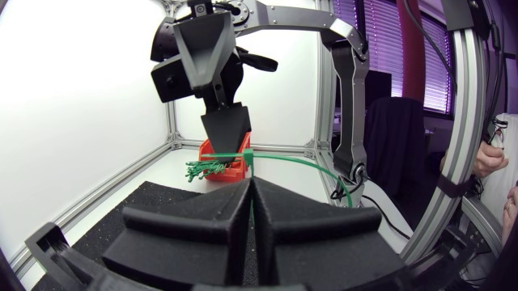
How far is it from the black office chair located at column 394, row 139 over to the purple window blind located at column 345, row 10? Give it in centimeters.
About 215.5 cm.
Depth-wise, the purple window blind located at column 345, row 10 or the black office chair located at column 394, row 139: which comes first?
The black office chair.
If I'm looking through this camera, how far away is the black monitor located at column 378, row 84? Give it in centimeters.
About 149.0 cm.
